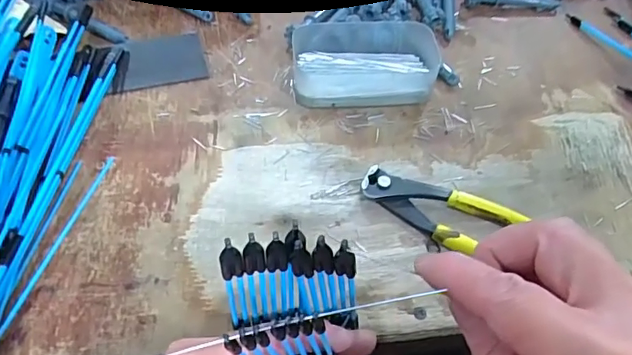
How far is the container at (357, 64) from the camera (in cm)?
43.5
